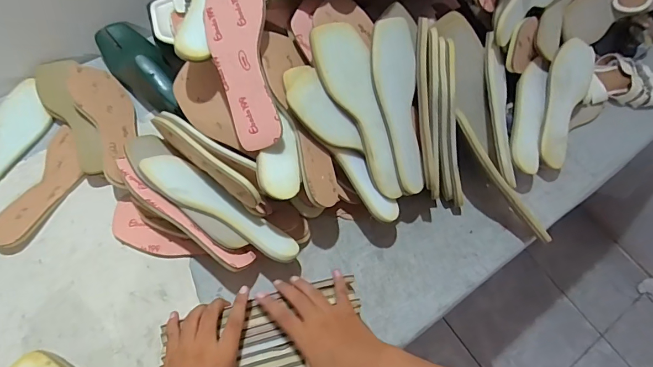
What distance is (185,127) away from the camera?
0.536 meters

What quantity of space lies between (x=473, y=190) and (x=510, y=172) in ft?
0.235

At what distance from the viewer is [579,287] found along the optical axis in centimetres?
131.5

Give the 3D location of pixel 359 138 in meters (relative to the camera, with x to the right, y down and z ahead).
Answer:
(0.044, -0.060, 0.525)

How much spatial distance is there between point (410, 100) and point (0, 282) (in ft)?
1.973

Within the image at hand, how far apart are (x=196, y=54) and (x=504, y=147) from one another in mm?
445

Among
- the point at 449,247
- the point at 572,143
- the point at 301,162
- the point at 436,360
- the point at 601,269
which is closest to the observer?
the point at 301,162

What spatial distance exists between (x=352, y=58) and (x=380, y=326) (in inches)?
14.08

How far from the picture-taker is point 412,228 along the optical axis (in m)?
0.606

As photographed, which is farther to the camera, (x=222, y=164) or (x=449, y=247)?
(x=449, y=247)

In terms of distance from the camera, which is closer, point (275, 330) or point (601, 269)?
point (275, 330)

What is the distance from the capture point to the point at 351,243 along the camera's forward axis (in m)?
0.586

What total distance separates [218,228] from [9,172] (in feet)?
1.145

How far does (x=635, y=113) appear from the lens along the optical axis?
709mm

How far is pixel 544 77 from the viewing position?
25.45 inches

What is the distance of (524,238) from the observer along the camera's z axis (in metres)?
0.604

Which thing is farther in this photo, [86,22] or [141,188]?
[86,22]

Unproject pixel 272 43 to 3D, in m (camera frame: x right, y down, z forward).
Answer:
(-0.071, -0.182, 0.515)

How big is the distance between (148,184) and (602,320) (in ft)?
4.698

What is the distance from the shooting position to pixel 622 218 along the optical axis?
4.419 feet

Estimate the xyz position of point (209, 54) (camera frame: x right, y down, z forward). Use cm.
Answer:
(-14.6, -16.1, 49.2)

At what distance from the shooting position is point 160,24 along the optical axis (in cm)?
61.4

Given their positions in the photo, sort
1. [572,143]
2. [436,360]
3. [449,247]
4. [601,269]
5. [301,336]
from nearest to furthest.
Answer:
[301,336], [449,247], [572,143], [436,360], [601,269]
